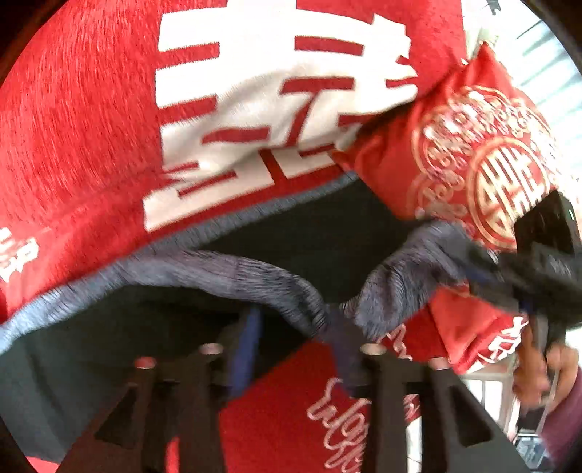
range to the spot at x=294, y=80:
0.172 m
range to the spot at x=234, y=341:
0.088 m
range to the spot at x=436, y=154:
0.240 m
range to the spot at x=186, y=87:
0.130 m
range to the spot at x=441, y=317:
0.270 m
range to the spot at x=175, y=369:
0.064 m
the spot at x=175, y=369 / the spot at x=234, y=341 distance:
0.030 m
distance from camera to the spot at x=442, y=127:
0.226 m
